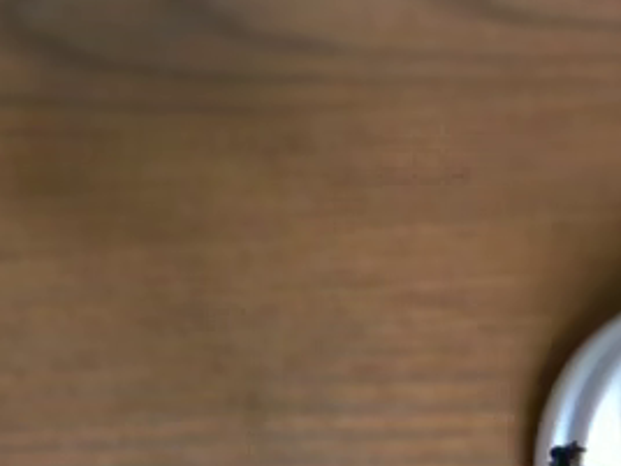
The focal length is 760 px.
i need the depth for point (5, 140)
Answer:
31.1 cm.
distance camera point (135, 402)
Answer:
29.8 cm.
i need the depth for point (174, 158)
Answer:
32.4 cm.
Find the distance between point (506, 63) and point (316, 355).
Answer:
16.0 cm.
